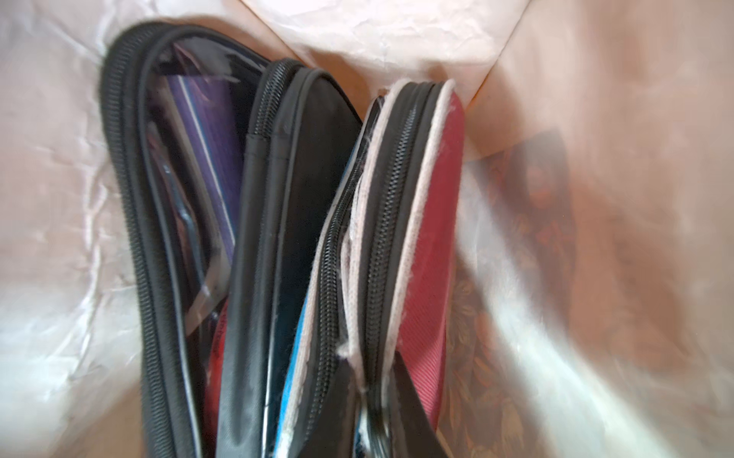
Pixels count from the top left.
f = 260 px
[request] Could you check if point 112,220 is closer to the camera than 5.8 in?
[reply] Yes
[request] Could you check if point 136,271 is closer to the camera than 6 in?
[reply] Yes
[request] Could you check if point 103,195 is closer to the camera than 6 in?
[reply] Yes
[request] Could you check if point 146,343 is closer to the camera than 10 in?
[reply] Yes
